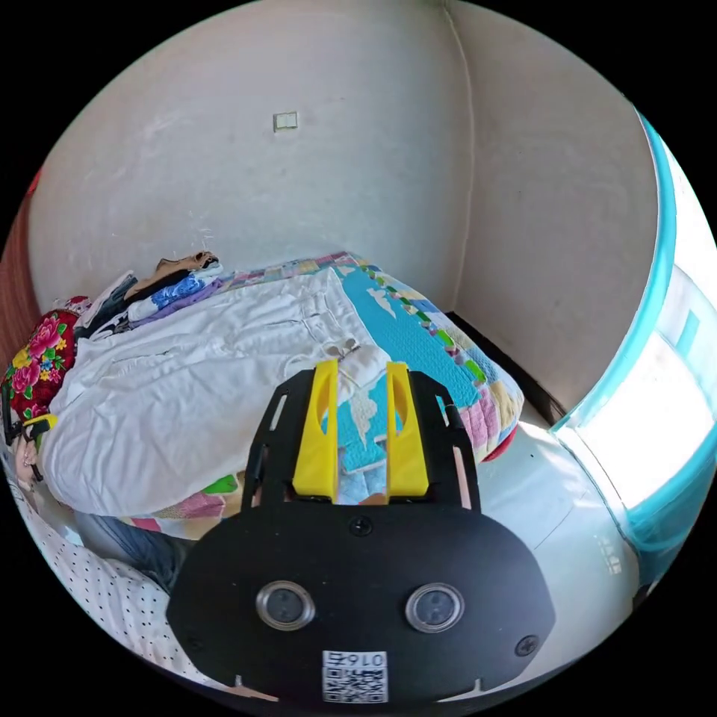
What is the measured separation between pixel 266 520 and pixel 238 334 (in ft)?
1.777

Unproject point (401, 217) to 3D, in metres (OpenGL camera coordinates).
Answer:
(0.310, 1.183, -1.412)

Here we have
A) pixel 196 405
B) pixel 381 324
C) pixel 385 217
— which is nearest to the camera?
pixel 196 405

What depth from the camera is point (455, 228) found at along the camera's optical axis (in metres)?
1.671

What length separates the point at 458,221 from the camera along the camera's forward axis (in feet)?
5.326

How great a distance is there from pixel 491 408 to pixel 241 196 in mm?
1553

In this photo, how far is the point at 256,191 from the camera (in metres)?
0.903

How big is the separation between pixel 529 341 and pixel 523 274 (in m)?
0.598

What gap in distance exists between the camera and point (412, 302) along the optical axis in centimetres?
71.4

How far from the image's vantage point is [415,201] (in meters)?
1.355

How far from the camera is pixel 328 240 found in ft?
4.322

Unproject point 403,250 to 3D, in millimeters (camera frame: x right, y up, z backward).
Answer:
(352, 993, -1619)

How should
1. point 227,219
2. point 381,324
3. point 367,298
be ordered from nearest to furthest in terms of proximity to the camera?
point 381,324
point 367,298
point 227,219

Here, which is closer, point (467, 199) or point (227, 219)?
point (227, 219)

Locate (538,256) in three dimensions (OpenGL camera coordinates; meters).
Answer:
(1.430, 0.901, -1.214)

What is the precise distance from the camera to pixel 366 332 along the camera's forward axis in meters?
0.513

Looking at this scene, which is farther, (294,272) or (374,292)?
(294,272)

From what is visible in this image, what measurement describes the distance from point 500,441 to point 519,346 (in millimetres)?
1735

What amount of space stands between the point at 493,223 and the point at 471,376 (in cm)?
197.4

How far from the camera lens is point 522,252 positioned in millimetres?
1337

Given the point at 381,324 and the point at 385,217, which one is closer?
the point at 381,324

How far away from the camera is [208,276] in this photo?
850 millimetres

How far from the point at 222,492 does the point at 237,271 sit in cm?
137.1
